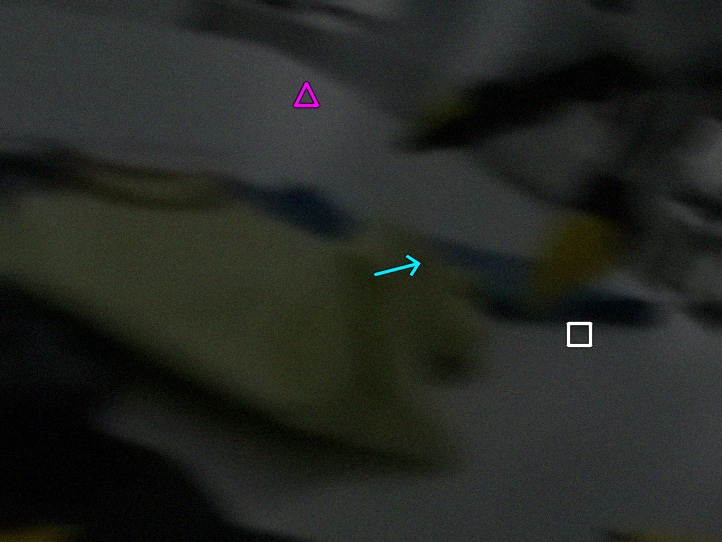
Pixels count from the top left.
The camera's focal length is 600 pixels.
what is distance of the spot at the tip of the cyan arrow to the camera 29.4 cm.
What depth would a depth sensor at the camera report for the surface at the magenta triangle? 86.3 cm.
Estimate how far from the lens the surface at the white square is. 45.3 cm.
